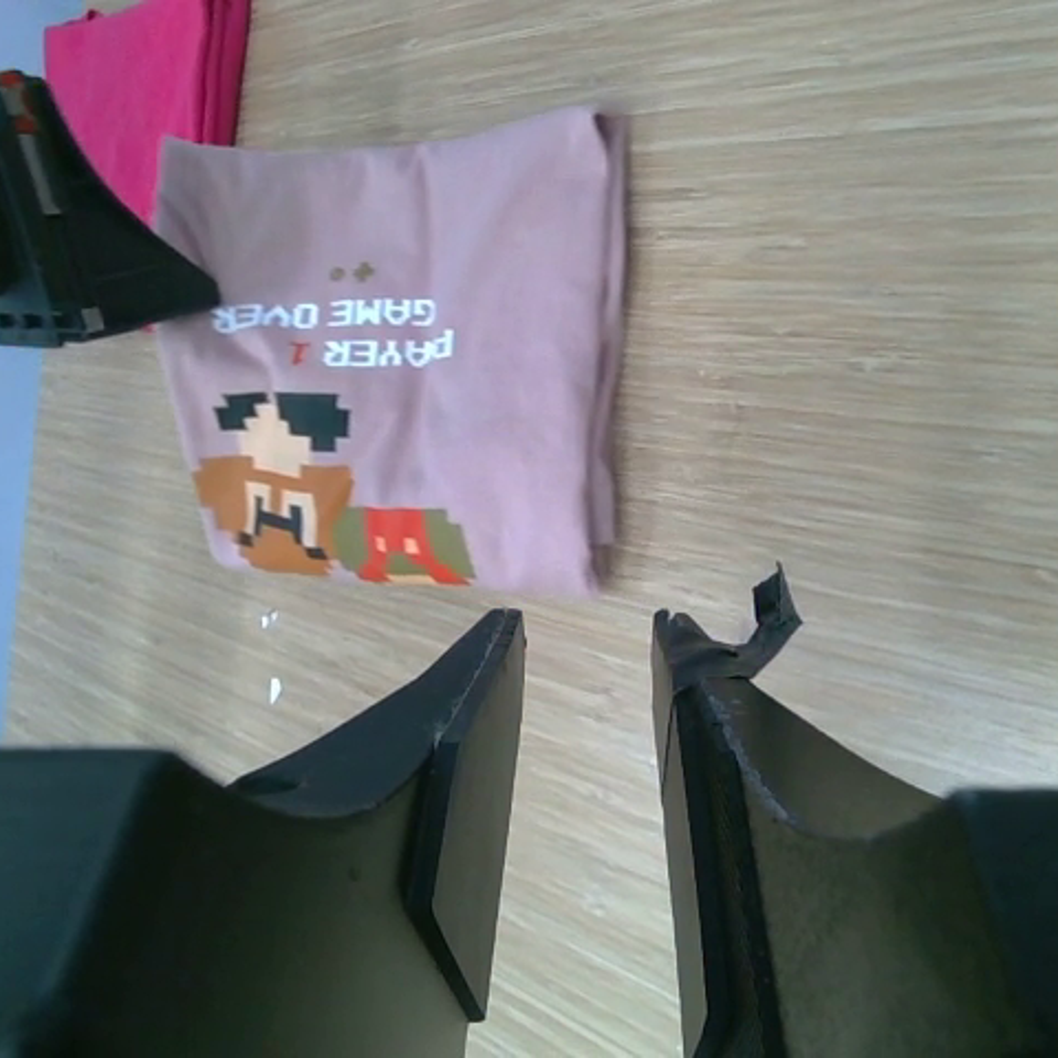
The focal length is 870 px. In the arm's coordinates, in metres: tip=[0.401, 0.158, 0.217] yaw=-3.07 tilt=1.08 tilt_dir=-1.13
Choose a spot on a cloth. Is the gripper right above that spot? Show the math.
Cloth: pixel (400, 380)
Where the gripper would land: (896, 619)
Error right in the image ~ -0.225 m
Error up in the image ~ 0.111 m
Image right, in the arm's axes = (cos(yaw), sin(yaw)) = (cos(-3.07), sin(-3.07)) = (-0.997, -0.072)
Image up, in the arm's axes = (-sin(yaw), cos(yaw)) = (0.072, -0.997)
Move = error right * image right + error up * image up = -0.225 * (-0.997, -0.072) + 0.111 * (0.072, -0.997) = (0.232, -0.094) m
New position = tip + move = (0.401, 0.158) + (0.232, -0.094) = (0.633, 0.064) m
Distance to move = sqrt(0.232**2 + (-0.094)**2) = 0.250 m
Lined up (within 0.02 m)? 0.250 >= 0.02, so no
